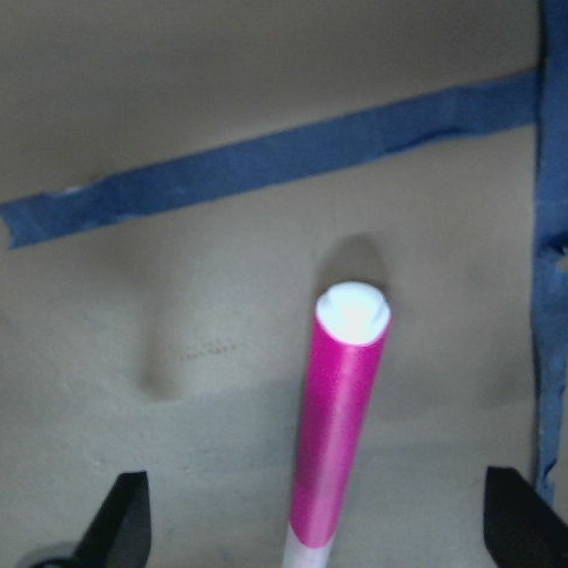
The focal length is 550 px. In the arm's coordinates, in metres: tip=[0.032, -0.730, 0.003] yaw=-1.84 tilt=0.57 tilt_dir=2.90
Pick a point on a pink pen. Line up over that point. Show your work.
Pink pen: pixel (350, 326)
Going straight down, the gripper lands at: (314, 486)
Gap right in the picture ≈ 0.004 m
Gap up in the picture ≈ 0.071 m
Picture right, in the arm's axes = (cos(yaw), sin(yaw)) = (cos(-1.84), sin(-1.84)) = (-0.266, -0.964)
Picture up, in the arm's axes = (-sin(yaw), cos(yaw)) = (0.964, -0.266)
Move = gap right × picture right + gap up × picture up = 0.004 × (-0.266, -0.964) + 0.071 × (0.964, -0.266) = (0.067, -0.023) m
New position = tip + move = (0.032, -0.730) + (0.067, -0.023) = (0.099, -0.753) m
Length of the move = √(0.067² + (-0.023)²) = 0.071 m
Lined up before moving (within 0.02 m)? 0.071 ≥ 0.02, so no
